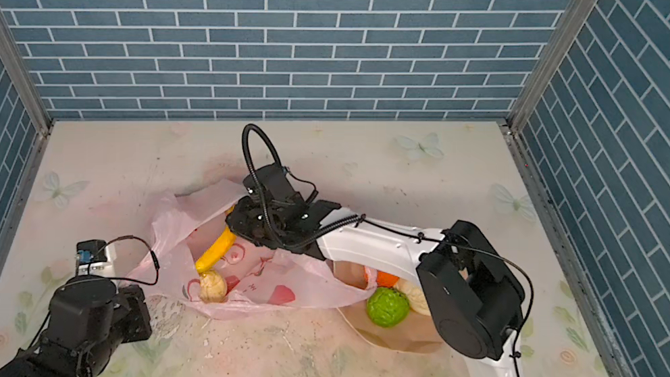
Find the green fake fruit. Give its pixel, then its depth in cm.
(388, 307), 86.1 cm
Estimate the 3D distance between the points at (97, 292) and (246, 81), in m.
0.721
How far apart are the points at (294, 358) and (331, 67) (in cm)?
63.8
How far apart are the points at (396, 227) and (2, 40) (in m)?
0.909
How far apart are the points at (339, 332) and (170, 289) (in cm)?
31.7
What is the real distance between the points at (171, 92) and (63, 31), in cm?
27.4
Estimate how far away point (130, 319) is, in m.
0.660
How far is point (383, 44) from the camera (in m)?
1.100
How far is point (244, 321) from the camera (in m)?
0.912
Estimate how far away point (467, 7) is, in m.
1.031
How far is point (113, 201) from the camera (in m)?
1.079
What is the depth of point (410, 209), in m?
1.071
